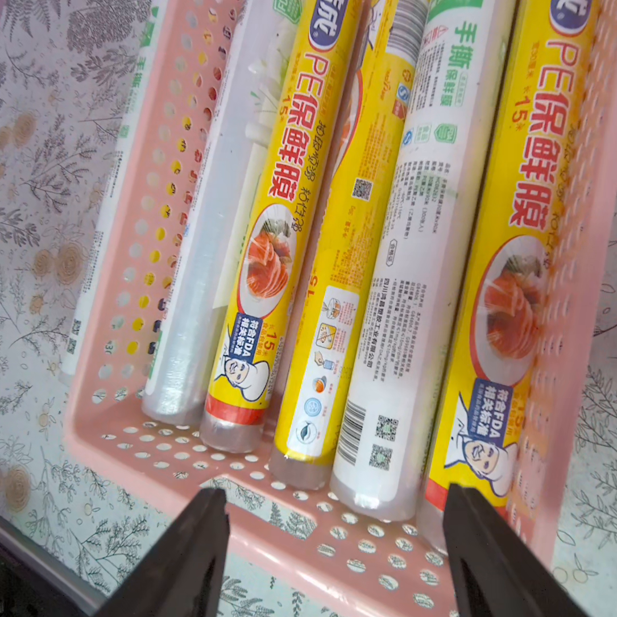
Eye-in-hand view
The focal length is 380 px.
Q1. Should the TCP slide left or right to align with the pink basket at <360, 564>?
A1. Right.

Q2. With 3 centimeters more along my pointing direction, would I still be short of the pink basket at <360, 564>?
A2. Yes.

